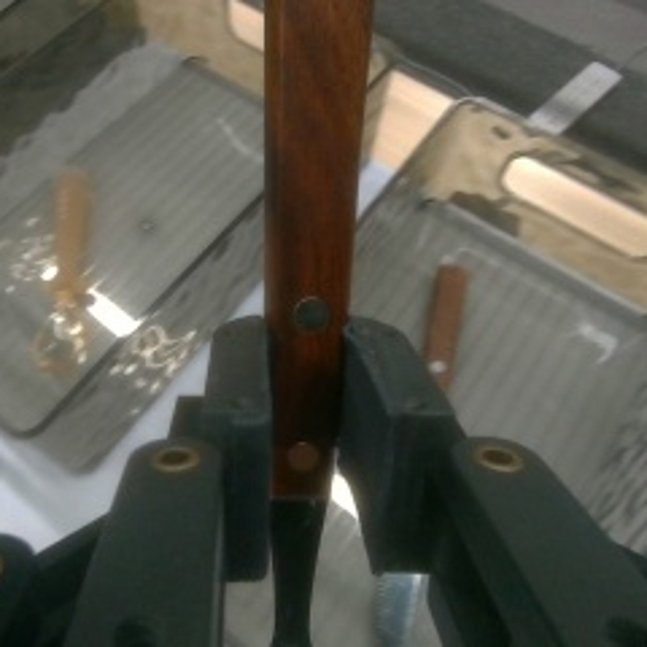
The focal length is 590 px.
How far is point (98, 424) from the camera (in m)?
0.256
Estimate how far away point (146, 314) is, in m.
0.235
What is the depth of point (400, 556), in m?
0.075
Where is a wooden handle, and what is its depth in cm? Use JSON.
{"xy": [314, 28], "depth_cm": 7.2}
